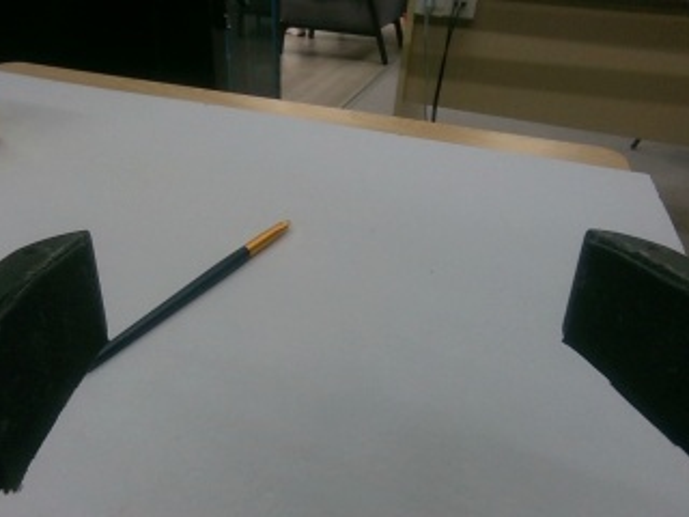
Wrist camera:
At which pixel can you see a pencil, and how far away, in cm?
(194,291), 24 cm
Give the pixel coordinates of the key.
I don't see any key in this image.
